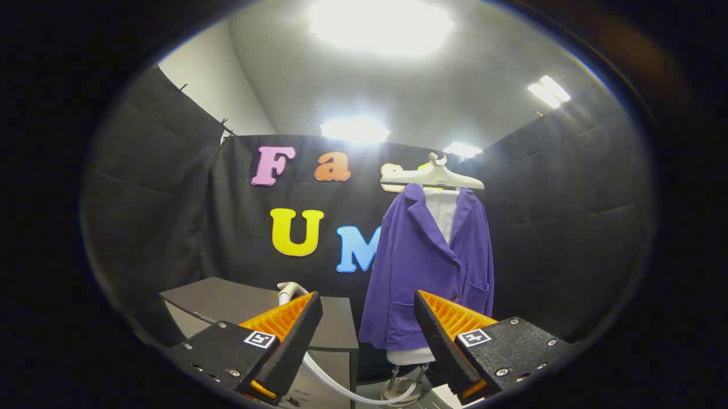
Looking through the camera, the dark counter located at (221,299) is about 0.368 meters away.
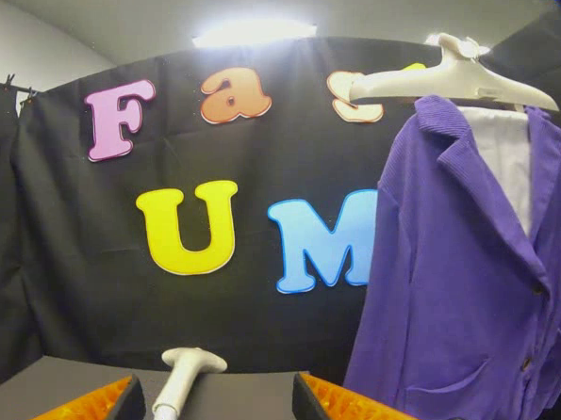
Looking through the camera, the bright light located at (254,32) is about 2.162 meters away.
